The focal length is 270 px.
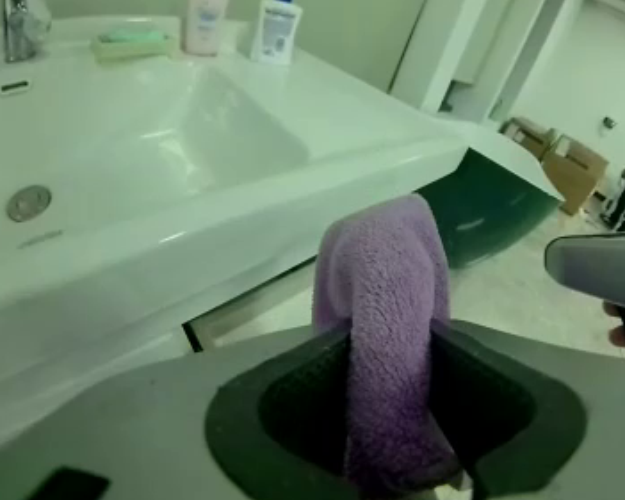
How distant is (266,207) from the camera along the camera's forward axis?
5.86 inches

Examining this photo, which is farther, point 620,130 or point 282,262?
point 620,130

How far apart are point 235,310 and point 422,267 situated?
0.29 meters

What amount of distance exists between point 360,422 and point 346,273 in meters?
0.05

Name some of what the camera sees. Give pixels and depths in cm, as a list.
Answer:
- purple cloth [383, 306]: 8.9 cm

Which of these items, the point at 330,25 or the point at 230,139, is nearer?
the point at 230,139

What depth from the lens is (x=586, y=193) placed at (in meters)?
1.64

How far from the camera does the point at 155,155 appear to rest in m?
0.38

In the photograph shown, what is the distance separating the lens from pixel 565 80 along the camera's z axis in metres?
2.06

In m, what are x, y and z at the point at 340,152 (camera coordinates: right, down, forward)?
(0.025, -0.095, 0.250)

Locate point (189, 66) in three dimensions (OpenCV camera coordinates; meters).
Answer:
(-0.213, -0.274, 0.367)

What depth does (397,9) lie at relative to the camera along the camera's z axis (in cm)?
79.0

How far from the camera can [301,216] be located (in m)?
0.17

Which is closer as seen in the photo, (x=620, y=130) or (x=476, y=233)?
(x=476, y=233)

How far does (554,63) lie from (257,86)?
4255 mm

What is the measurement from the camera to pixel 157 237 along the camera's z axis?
123 millimetres

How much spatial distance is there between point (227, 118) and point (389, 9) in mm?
973

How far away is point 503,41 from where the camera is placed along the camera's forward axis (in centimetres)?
123.2
